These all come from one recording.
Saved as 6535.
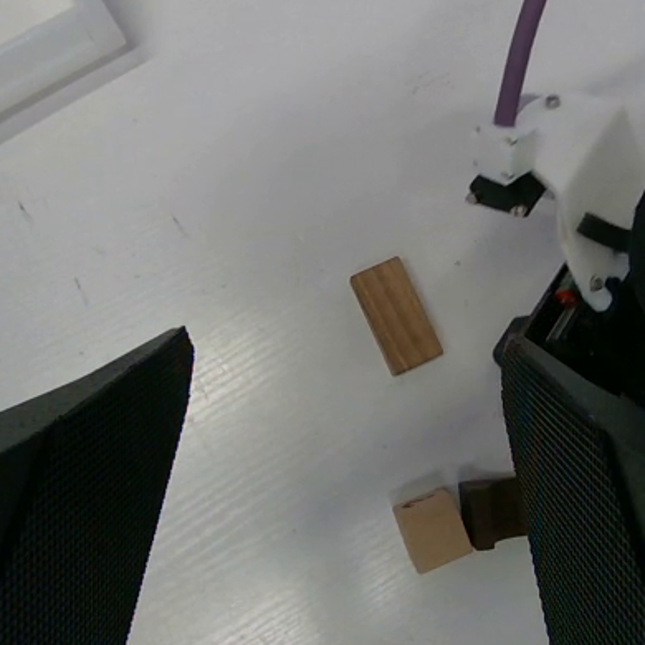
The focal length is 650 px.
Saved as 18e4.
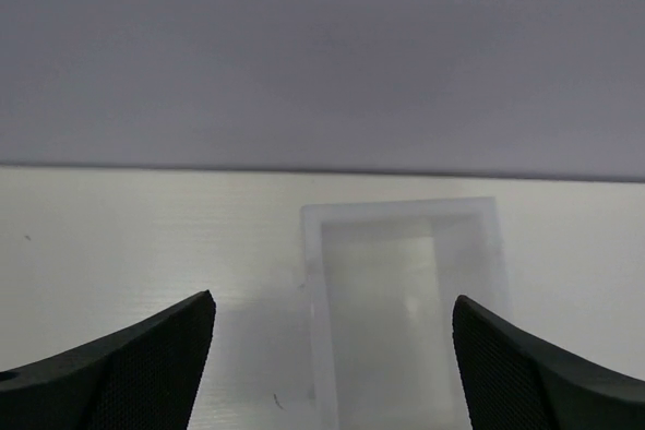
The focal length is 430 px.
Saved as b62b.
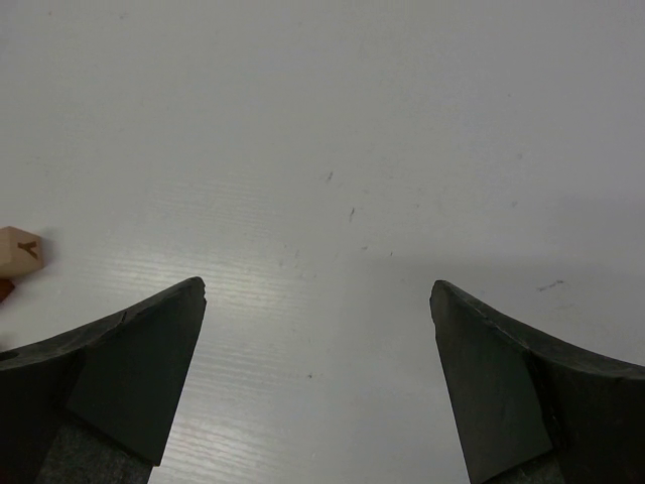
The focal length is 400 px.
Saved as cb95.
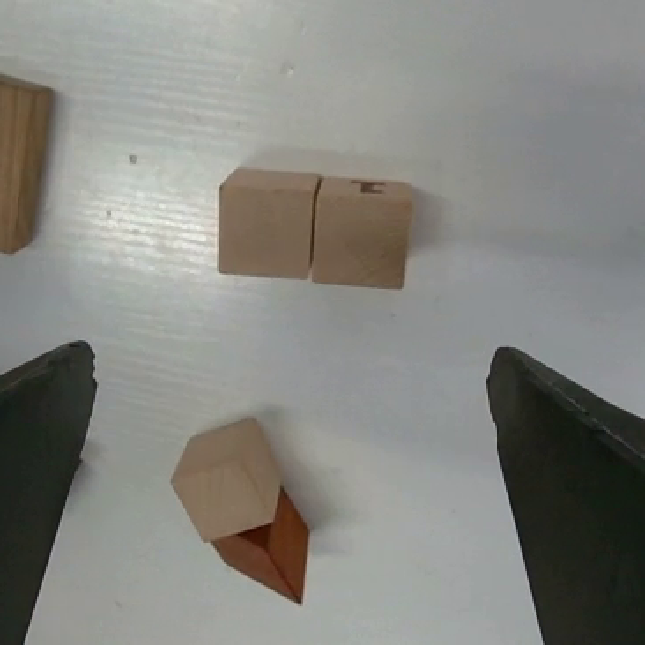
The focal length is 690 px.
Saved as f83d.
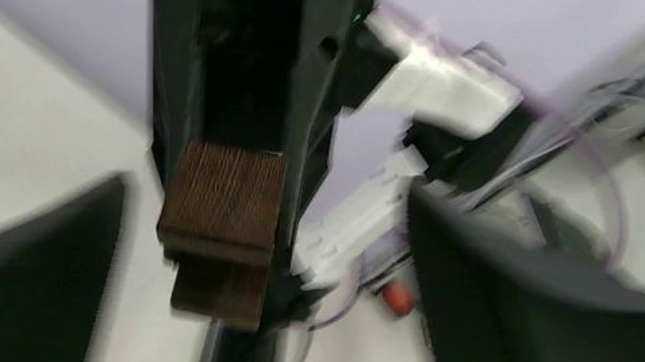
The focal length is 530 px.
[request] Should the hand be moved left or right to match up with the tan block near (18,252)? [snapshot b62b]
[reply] left
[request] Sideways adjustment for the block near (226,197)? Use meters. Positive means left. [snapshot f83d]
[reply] 0.009
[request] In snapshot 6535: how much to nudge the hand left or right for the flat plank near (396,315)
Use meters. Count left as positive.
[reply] -0.020
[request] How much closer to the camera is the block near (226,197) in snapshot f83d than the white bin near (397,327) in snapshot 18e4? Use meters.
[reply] 0.166
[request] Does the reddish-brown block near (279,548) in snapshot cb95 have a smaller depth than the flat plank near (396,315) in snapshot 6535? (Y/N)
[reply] Y
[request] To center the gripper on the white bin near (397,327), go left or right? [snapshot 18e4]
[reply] right
